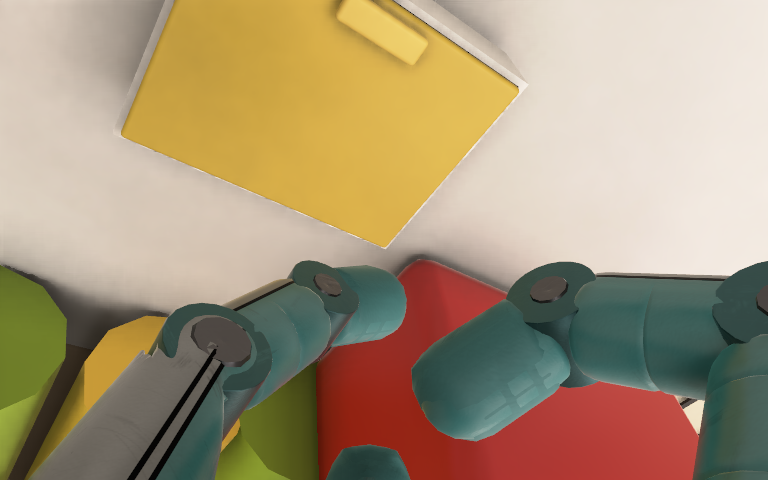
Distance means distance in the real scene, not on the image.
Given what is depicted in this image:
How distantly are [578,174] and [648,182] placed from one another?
49 millimetres

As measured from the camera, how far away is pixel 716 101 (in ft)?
0.970

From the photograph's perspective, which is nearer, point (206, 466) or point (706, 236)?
point (206, 466)

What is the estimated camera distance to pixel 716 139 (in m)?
0.314

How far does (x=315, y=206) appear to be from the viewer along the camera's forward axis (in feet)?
0.829

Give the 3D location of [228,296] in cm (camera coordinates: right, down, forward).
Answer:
(-10.4, 3.8, 35.2)

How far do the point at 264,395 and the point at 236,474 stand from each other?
28.2 centimetres

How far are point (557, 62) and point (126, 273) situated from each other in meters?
0.278

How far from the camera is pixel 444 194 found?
31.6 centimetres

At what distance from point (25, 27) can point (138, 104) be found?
7.1cm

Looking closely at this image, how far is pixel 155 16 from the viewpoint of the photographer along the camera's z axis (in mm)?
231

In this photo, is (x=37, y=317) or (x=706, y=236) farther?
(x=706, y=236)

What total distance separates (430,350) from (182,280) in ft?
0.903

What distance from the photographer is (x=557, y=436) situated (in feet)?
0.936

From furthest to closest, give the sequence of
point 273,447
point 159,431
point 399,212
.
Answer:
point 273,447, point 399,212, point 159,431

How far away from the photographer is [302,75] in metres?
0.209

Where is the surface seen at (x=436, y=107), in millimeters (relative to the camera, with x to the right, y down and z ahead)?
(22, -57, 225)

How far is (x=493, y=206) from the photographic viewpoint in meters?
0.327

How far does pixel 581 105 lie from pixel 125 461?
0.282 metres

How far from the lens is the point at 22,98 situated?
9.74 inches

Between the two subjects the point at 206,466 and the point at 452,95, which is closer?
the point at 206,466

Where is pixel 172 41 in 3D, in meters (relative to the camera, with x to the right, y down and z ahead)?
(-0.078, -0.073, 0.194)

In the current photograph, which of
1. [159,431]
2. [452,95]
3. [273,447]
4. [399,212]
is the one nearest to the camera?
[159,431]
